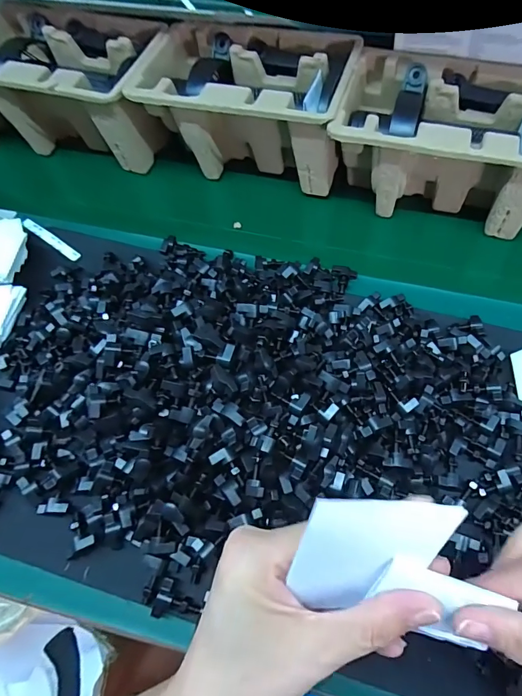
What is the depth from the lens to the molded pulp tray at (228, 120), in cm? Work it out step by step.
Opposite edges: (127, 83), (335, 116)
Real size across the line of sight ≈ 24.5 cm
Apparent size = √((335 - 127)² + (116 - 83)²) = 211 px
Focal length ≈ 420 px
Depth = focal length × real size / apparent size = 420 × 24.5 / 211 = 48.8 cm
